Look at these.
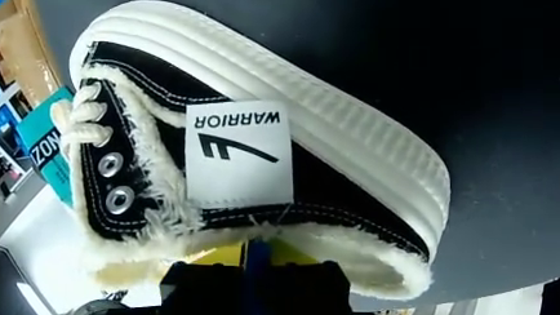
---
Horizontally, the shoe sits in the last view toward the right.
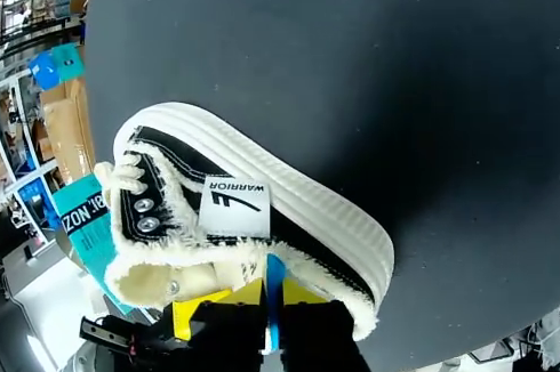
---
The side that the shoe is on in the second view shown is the left.
